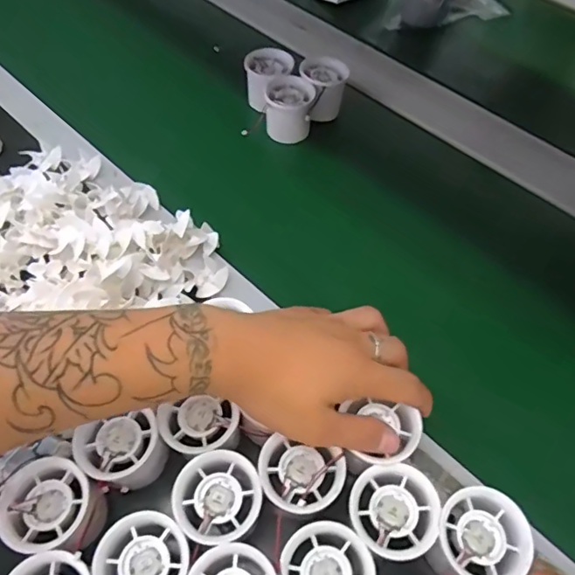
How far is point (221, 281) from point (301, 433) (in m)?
0.194

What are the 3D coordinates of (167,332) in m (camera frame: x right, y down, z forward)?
(-0.070, 0.026, 0.299)

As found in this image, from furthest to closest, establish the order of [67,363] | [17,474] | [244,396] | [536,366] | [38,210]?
[536,366] → [38,210] → [17,474] → [244,396] → [67,363]

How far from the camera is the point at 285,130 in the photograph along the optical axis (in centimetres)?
57.9

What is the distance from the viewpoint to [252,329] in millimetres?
321

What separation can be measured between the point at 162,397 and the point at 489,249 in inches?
23.88

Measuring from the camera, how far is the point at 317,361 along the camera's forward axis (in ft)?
1.052

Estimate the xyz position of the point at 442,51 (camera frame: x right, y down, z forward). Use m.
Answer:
(0.314, -0.476, 1.030)

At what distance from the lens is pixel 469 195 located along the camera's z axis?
756mm

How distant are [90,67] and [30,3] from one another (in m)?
0.213

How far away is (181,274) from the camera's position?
18.41 inches

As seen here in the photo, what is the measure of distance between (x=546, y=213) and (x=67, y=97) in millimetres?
1300

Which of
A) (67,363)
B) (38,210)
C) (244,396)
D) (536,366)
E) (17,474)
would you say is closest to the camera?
(67,363)

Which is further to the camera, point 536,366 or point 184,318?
point 536,366

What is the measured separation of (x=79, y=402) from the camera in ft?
0.900

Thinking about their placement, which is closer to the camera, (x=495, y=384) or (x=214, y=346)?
(x=214, y=346)

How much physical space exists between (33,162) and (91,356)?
0.365 meters

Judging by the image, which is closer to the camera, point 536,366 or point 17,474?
point 17,474

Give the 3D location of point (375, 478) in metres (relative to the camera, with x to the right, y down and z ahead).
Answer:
(0.058, 0.127, 0.338)

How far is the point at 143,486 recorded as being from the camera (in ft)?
1.228

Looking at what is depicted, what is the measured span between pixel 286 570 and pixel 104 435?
153mm

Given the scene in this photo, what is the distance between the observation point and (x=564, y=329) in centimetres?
70.2

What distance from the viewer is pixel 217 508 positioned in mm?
337
